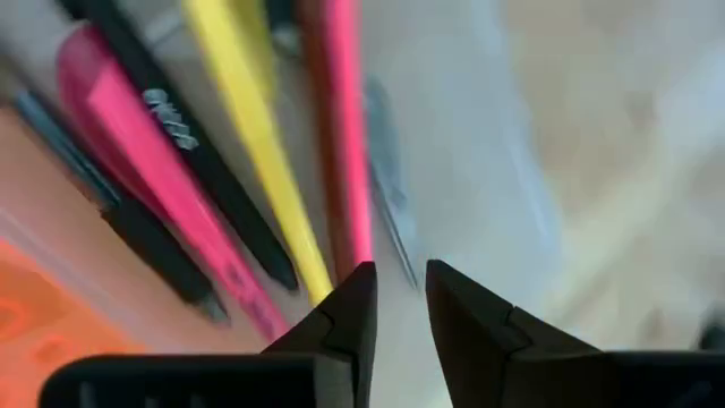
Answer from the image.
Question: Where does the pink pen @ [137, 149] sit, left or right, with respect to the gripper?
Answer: left

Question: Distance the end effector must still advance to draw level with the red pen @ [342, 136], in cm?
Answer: 2.3 centimeters

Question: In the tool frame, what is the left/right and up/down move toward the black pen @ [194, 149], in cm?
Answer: left 6.0 centimeters, up 3.5 centimeters

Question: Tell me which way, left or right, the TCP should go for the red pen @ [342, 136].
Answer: left

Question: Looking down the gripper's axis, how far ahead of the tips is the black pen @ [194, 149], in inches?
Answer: 0.3 inches

